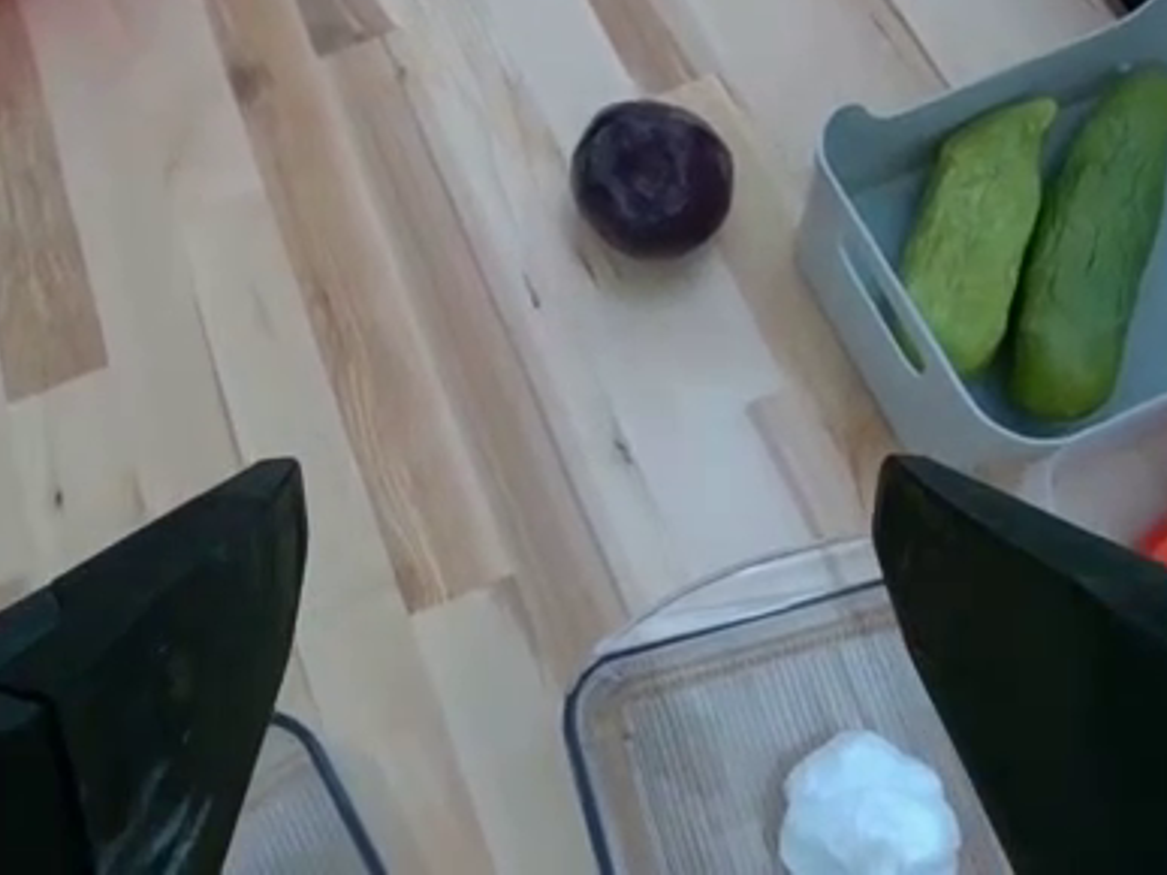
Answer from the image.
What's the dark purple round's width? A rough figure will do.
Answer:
62 millimetres.
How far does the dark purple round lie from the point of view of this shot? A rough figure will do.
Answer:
379 millimetres.
